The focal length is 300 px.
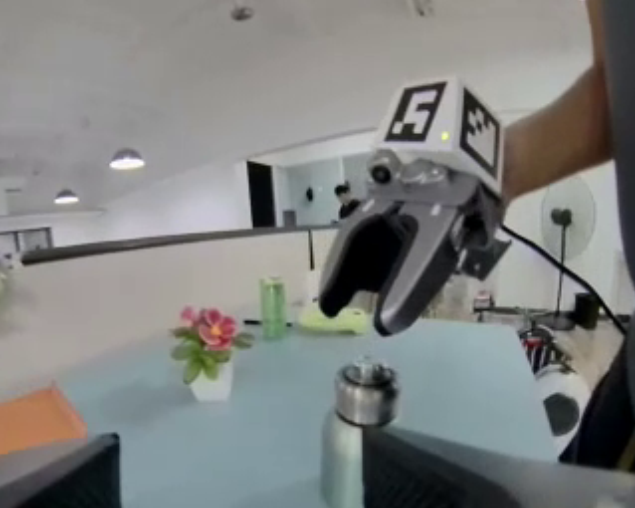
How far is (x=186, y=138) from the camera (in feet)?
15.36

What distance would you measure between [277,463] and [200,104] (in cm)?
518.6

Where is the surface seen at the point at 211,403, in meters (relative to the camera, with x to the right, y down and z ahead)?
(-0.156, 0.233, 0.408)

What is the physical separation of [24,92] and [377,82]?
4491mm

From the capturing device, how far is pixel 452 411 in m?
0.40

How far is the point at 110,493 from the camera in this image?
52 millimetres

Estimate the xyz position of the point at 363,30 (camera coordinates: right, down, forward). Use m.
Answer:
(0.681, -2.710, 3.393)

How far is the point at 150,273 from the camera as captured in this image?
2.296 feet

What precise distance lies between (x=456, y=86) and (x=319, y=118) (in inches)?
158.70

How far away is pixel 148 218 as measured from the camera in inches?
225.97

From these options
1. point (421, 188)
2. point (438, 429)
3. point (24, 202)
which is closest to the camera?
point (421, 188)

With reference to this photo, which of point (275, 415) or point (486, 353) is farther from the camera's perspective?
point (486, 353)

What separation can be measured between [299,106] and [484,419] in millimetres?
4204

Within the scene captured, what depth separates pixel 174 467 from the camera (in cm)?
26.1

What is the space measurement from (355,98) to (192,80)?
2.31 meters

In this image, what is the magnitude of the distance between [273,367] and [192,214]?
5.41 meters

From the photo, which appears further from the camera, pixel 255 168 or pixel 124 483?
pixel 255 168

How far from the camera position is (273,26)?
3.31 metres

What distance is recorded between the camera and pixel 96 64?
9.149 ft

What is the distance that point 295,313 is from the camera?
91.8 centimetres

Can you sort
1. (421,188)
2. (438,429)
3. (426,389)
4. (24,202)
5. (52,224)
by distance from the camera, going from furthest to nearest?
1. (52,224)
2. (24,202)
3. (426,389)
4. (438,429)
5. (421,188)

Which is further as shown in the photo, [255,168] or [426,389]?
[255,168]

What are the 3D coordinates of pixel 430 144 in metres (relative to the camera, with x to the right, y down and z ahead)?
(0.084, -0.080, 0.221)
